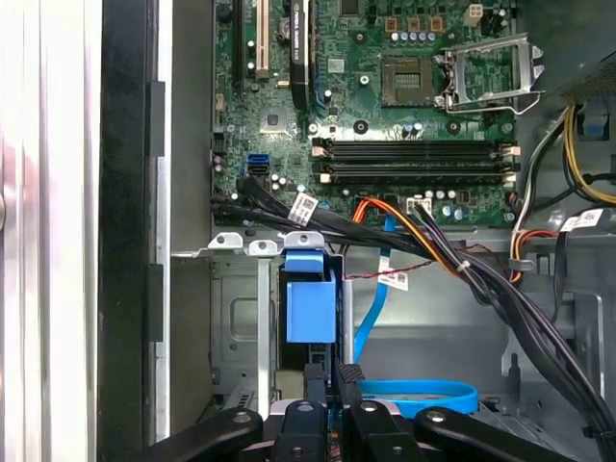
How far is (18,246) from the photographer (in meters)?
0.332

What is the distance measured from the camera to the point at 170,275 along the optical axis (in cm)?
16.1

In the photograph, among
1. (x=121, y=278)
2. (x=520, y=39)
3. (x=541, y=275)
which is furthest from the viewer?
(x=520, y=39)

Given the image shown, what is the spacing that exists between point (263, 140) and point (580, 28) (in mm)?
228

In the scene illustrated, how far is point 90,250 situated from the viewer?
0.330 metres

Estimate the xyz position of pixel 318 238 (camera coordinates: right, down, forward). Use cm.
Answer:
(0.5, 0.1, 16.6)

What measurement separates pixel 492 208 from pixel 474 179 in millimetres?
33

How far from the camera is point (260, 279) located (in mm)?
171

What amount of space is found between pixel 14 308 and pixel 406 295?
0.340 m

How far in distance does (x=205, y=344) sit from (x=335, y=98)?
8.71 inches

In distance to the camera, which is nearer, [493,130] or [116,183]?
[116,183]

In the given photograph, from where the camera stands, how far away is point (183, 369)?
0.237 metres

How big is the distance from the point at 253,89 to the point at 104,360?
0.234 m

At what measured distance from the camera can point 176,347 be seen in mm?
224

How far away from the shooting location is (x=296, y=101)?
274mm

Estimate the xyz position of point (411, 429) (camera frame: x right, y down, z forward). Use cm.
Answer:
(3.1, 5.6, 11.0)

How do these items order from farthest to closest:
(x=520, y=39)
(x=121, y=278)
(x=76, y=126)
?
(x=76, y=126)
(x=520, y=39)
(x=121, y=278)

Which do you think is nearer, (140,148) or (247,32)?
(140,148)

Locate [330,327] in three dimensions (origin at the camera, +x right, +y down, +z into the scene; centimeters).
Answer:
(1.1, 4.0, 16.5)

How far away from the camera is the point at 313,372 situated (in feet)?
0.494

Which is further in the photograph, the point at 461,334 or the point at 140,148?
the point at 461,334

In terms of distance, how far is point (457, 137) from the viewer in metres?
0.308

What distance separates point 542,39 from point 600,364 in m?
0.229
